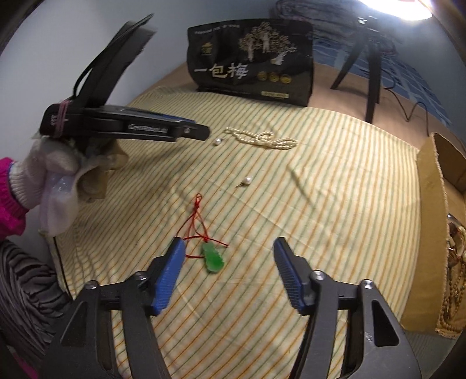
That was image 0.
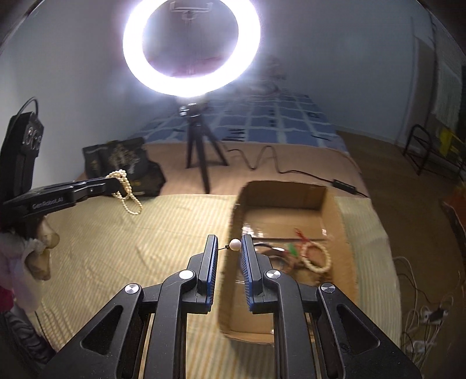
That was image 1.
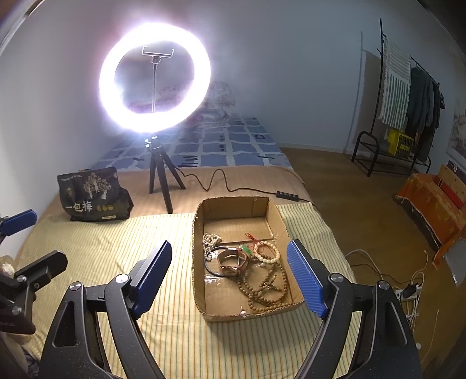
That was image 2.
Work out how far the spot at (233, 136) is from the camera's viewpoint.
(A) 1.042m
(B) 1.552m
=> (A)
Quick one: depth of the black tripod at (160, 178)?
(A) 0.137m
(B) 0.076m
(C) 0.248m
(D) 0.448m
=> (D)
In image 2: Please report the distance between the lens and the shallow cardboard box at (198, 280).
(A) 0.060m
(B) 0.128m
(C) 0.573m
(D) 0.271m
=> (D)
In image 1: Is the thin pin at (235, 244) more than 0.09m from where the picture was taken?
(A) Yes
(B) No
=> (A)
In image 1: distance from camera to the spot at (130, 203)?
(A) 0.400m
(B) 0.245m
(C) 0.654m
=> (A)
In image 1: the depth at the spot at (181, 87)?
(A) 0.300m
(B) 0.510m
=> (A)
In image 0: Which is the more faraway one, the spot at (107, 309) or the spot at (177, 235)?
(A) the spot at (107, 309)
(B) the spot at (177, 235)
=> (B)
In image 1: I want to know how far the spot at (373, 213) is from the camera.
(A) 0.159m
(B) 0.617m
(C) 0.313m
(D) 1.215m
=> (C)
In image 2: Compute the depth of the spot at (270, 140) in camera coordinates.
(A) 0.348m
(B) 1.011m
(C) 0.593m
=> (B)
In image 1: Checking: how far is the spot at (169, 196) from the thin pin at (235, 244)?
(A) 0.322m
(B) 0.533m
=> (A)
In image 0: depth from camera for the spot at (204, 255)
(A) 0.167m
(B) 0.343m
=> (A)
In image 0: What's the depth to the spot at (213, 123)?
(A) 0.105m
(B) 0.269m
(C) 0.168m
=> (B)
